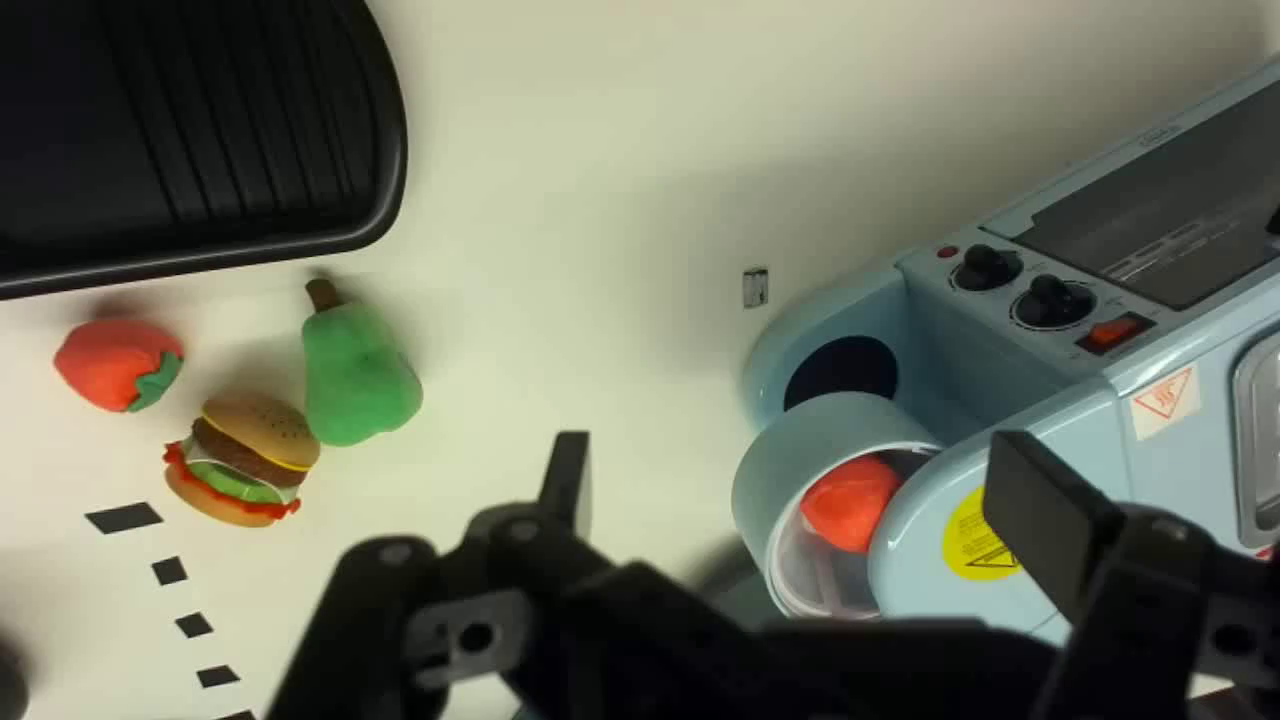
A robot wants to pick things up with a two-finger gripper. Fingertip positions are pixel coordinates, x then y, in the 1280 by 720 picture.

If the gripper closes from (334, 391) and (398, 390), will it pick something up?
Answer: No

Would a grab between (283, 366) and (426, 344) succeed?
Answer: Yes

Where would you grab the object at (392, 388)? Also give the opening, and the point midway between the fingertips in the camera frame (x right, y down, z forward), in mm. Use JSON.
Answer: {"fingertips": [[291, 386], [426, 364]], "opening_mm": 76, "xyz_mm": [-166, 8, 429]}

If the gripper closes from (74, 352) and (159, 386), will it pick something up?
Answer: No

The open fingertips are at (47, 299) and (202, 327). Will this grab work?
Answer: No

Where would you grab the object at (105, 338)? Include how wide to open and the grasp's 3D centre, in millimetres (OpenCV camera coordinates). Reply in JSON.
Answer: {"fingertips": [[46, 311], [201, 389]], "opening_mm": 82, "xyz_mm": [-287, -6, 408]}

